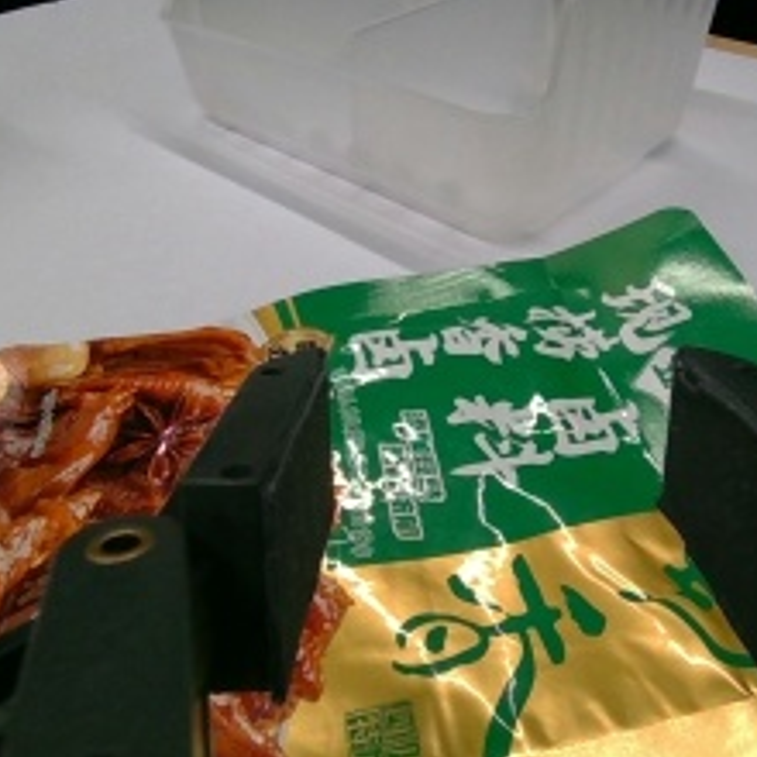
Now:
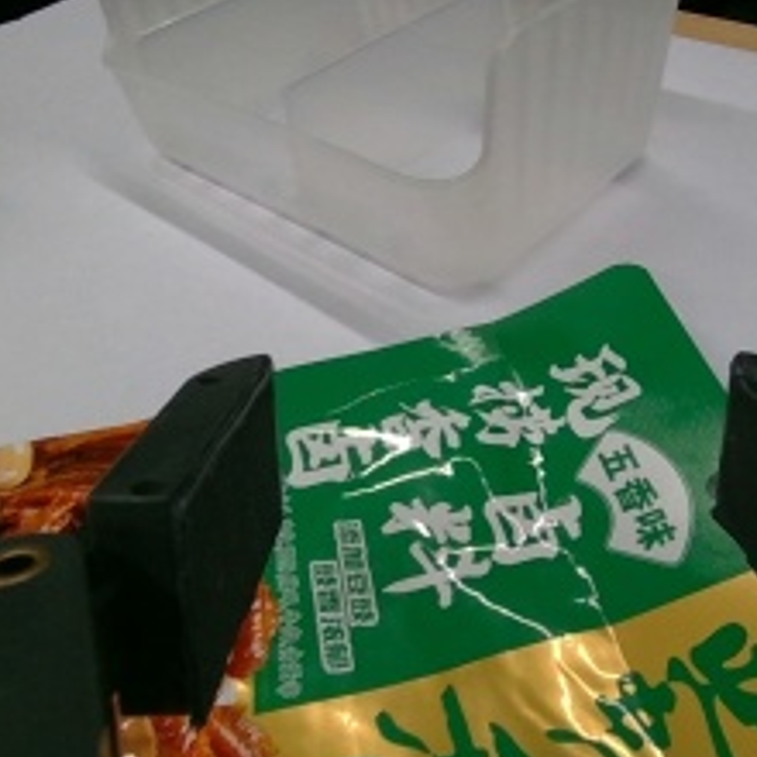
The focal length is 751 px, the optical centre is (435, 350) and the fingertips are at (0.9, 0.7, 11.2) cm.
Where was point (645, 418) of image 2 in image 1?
[695, 337]
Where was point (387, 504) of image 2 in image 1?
[451, 398]
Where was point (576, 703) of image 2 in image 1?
[641, 570]
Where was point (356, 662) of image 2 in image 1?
[425, 532]
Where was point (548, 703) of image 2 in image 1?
[611, 571]
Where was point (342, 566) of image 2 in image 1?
[409, 449]
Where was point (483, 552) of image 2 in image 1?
[545, 444]
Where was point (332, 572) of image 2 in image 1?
[400, 454]
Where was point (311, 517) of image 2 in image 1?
[377, 406]
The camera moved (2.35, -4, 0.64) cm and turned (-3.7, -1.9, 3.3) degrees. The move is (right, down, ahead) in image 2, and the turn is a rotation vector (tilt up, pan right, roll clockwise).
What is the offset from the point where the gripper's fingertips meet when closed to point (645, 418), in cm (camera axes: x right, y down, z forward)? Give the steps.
Same point in image 1: (695, 337)
Lens distortion: small
Without the rotation = (695, 337) rotated by (3.7, 1.9, -3.3) degrees = (722, 272)
Parallax in y = 272 - 418 = -146 px
Pixels from centre = 272 - 350 = -78 px
Depth = (focal length * move down - pixels from centre * move ahead) / parallax = (751 * (-4) - (-78) * 0.64) / (-146) = (-3004 - (-49.92)) / (-146) = -2954.08 / (-146) = 20.2 cm
Right of the camera = (x - centre x) * depth / focal length = (645 - 435) * 20.2 / 751 = 5.6 cm
Down from the camera = (y - centre y) * depth / focal length = (418 - 350) * 20.2 / 751 = 1.8 cm
Offset = (right, down, depth) - fingertips = (5.6, 1.8, 20.2) - (0.9, 0.7, 11.2) = (4.7, 1.1, 9.0) cm
Would the fingertips close on that exact spot? no
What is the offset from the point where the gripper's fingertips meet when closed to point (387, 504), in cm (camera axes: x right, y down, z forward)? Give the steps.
Same point in image 1: (451, 398)
Lens distortion: small
Without the rotation = (451, 398) rotated by (3.7, 1.9, -3.3) degrees = (477, 348)
Parallax in y = 348 - 504 = -156 px
Pixels from centre = 348 - 350 = -2 px
Depth = (focal length * move down - pixels from centre * move ahead) / parallax = (751 * (-4) - (-2) * 0.64) / (-156) = (-3004 - (-1.28)) / (-156) = -3002.72 / (-156) = 19.2 cm
Right of the camera = (x - centre x) * depth / focal length = (387 - 435) * 19.2 / 751 = -1.2 cm
Down from the camera = (y - centre y) * depth / focal length = (504 - 350) * 19.2 / 751 = 3.9 cm
Offset = (right, down, depth) - fingertips = (-1.2, 3.9, 19.2) - (0.9, 0.7, 11.2) = (-2.1, 3.2, 8.0) cm
Would the fingertips close on that exact spot? no
